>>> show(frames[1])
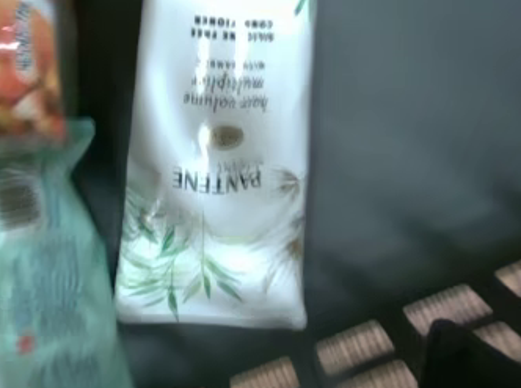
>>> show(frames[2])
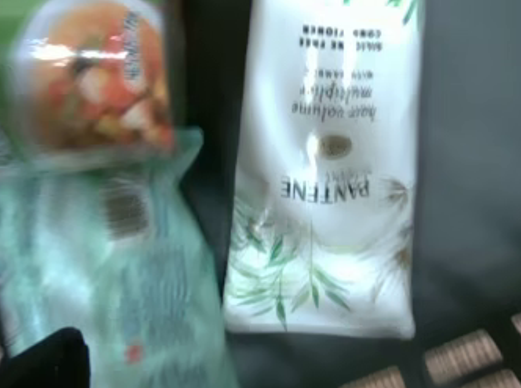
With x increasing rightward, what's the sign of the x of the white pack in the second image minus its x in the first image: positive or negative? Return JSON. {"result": "positive"}
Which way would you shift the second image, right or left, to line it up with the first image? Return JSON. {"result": "left"}
